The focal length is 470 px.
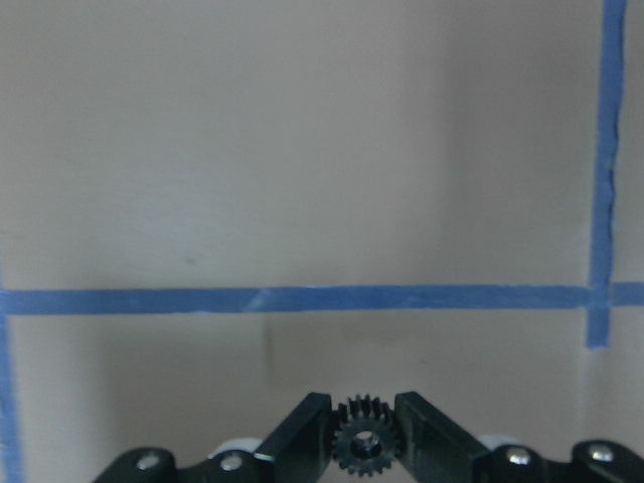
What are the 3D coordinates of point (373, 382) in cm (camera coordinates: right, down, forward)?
(2.0, 5.7, 19.2)

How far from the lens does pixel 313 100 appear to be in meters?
0.178

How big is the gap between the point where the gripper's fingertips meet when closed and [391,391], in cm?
3.6

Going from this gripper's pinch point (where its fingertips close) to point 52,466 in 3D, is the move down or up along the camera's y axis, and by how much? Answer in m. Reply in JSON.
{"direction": "down", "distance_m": 0.035}

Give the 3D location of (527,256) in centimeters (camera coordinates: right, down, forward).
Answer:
(8.2, 0.5, 18.8)

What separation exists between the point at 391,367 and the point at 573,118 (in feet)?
0.401

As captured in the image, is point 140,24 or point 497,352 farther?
point 497,352

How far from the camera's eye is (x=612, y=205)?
18.7cm

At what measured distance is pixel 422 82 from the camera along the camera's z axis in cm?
17.8

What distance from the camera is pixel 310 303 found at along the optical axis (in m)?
0.187

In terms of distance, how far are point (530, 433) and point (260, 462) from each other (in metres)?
0.141

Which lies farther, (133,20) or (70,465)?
(70,465)

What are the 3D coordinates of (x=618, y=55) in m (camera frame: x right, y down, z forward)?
(0.114, -0.073, 0.180)

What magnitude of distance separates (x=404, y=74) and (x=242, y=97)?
62mm

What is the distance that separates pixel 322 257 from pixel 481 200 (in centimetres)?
6.7

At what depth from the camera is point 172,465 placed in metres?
0.097

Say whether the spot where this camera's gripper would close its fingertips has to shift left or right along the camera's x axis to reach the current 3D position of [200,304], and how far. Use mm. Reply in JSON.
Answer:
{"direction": "left", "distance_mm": 62}

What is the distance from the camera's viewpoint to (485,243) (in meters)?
0.187

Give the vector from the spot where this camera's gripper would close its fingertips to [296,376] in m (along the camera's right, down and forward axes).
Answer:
(-0.024, -0.003, 0.030)

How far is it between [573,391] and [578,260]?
5.6 cm

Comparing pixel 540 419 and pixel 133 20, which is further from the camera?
pixel 540 419

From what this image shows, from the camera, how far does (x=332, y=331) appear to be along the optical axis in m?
0.189

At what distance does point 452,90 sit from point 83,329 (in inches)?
6.78

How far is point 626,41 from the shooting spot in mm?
179

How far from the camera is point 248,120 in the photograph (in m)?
0.178
